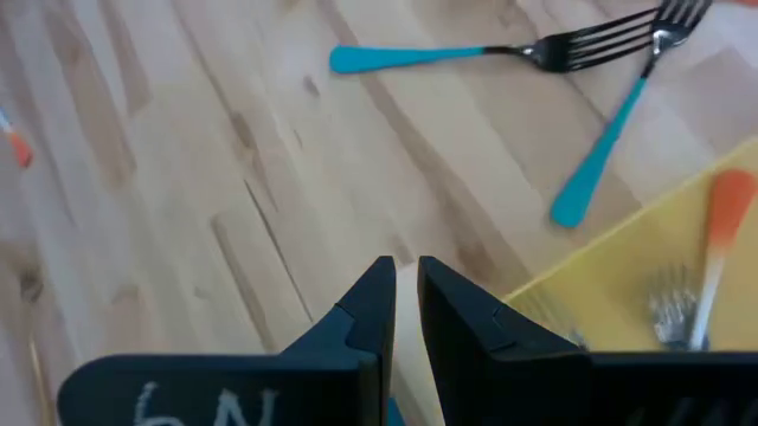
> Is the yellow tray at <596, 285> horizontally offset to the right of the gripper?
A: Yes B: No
A
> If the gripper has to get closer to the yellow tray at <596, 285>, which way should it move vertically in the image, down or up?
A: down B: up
A
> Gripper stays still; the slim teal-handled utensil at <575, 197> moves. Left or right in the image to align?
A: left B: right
A
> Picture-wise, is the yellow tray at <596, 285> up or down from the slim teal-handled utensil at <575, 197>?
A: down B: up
A
